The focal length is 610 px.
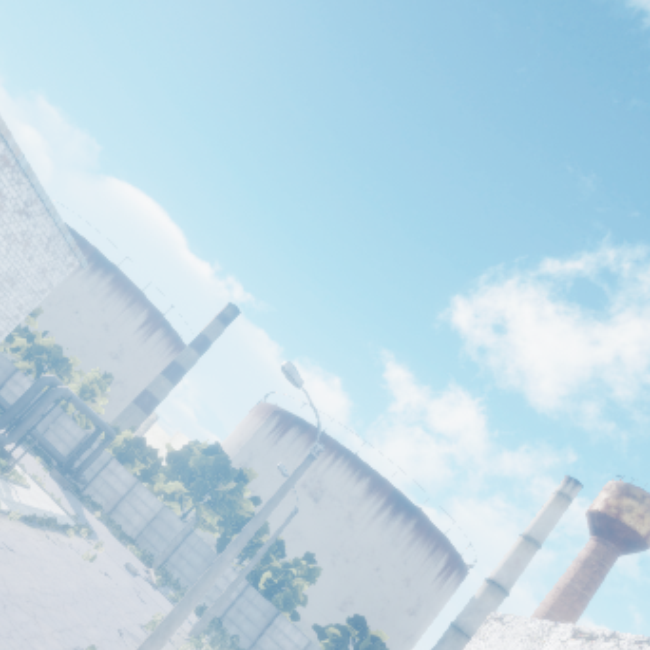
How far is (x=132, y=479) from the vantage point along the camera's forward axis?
45.4 meters

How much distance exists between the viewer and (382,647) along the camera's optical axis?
45.1 metres

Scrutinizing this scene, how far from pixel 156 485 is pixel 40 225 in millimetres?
30093

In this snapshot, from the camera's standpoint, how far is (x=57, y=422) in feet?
152

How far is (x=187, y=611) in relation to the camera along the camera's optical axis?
1531 centimetres

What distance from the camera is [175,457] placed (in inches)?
1843

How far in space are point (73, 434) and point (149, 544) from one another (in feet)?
35.9

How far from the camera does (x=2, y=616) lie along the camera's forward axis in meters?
13.6

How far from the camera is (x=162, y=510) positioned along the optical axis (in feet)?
146

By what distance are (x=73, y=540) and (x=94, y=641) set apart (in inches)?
444

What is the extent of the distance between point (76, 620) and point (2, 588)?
3675mm

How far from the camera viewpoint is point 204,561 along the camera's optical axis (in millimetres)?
43526

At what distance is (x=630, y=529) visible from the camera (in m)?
78.4

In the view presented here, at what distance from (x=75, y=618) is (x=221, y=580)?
88.6ft

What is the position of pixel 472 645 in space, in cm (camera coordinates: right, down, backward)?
(309, 708, -1357)

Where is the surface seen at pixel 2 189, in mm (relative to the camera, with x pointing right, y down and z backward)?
(-14263, -5943, -25194)

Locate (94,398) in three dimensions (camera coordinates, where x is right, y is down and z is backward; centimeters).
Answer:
(-2030, 648, -4987)

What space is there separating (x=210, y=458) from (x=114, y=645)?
2785 centimetres
